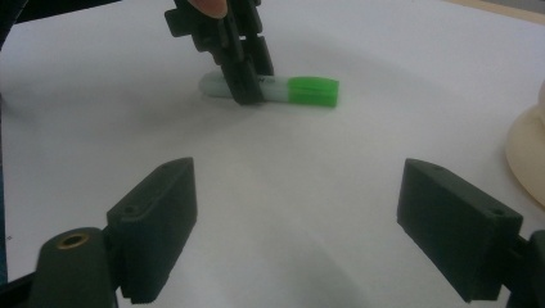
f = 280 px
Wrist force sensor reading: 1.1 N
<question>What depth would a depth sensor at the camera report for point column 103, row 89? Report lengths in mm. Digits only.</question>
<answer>275</answer>
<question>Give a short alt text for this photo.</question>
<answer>Black gripper holding a green-capped marker</answer>
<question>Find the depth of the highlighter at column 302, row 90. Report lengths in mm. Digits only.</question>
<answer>232</answer>
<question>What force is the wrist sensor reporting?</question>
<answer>The wrist sensor is reporting 1.1 N.</answer>
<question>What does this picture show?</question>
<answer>A black gripper holds a marker with a bright green cap over a white surface, while two dark jaws reach in from the lower left and right and a pale rounded object sits at the right edge.</answer>
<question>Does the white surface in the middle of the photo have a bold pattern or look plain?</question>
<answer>It looks plain, with only soft shadows on it.</answer>
